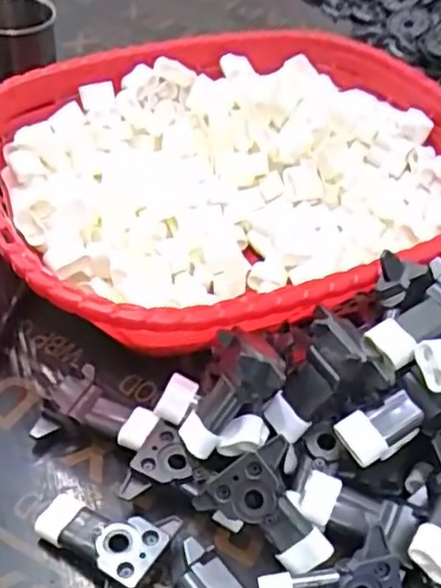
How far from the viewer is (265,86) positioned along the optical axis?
542mm

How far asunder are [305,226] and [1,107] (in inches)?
8.74

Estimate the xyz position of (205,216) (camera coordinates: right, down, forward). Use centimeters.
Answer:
(-1.1, -5.3, 48.9)

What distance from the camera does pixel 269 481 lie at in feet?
1.07

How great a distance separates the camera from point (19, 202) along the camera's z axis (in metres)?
0.43

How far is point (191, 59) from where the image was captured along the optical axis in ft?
1.78

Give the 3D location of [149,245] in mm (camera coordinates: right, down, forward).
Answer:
(-47, -31, 456)

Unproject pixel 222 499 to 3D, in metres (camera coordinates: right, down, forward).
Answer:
(0.001, 0.102, 0.330)

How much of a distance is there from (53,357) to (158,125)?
19.8cm

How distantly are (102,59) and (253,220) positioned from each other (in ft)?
0.51

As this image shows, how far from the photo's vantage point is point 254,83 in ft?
1.77

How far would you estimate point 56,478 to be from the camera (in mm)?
364

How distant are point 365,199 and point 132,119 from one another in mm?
179

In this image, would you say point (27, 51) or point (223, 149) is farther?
point (27, 51)

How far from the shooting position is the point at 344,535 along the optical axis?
33.8cm

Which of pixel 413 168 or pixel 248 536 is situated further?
pixel 413 168

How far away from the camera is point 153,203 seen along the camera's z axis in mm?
480

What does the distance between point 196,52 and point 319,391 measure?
1.010ft

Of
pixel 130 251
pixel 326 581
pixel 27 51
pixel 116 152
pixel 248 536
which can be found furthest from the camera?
pixel 27 51

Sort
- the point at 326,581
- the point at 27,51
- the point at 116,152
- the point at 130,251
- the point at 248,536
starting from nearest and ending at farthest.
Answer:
1. the point at 326,581
2. the point at 248,536
3. the point at 130,251
4. the point at 116,152
5. the point at 27,51

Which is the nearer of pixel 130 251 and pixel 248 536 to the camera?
pixel 248 536

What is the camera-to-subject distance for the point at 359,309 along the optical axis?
1.321ft

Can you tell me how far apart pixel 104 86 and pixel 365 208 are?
8.12 inches
